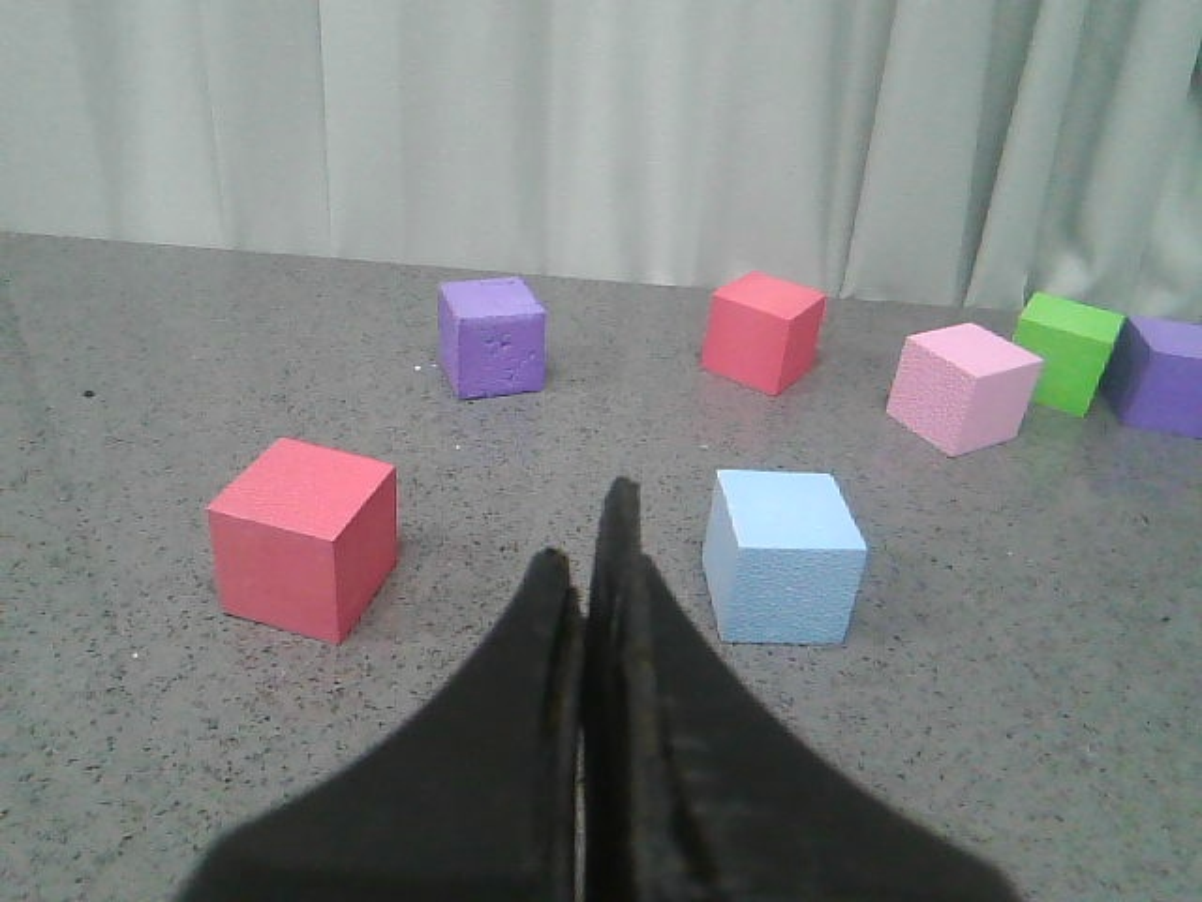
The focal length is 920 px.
In this photo, which way should my eyes move to go from the pink cube located at column 303, row 530 to the red cube located at column 765, row 320, right or left?

Right

After turning the picture upside down, would the pink cube located at column 303, row 530 end up nearer the bottom edge than the red cube located at column 765, row 320?

No

If the red cube located at column 765, row 320 is nudged a bit to the right in the camera view, does the horizontal gap between it and the pink cube located at column 303, row 530 shrink?

No

If the image is revealed gradually from the bottom up, which of the red cube located at column 765, row 320 or the pink cube located at column 303, row 530 appears first?

The pink cube

Would the red cube located at column 765, row 320 need a longer hook than the pink cube located at column 303, row 530 to pull it in to the camera?

Yes

